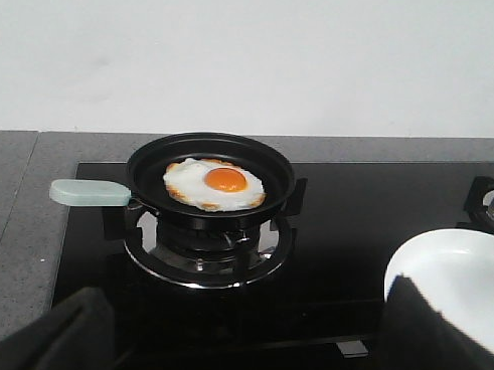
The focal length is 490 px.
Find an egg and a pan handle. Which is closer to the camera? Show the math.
Egg: at (213, 185), depth ≈ 48.0 cm
Pan handle: at (65, 192), depth ≈ 36.6 cm
Comparison: 36.6 < 48.0
Answer: pan handle
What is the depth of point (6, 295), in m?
0.44
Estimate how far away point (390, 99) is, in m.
0.79
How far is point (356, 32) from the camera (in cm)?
71.2
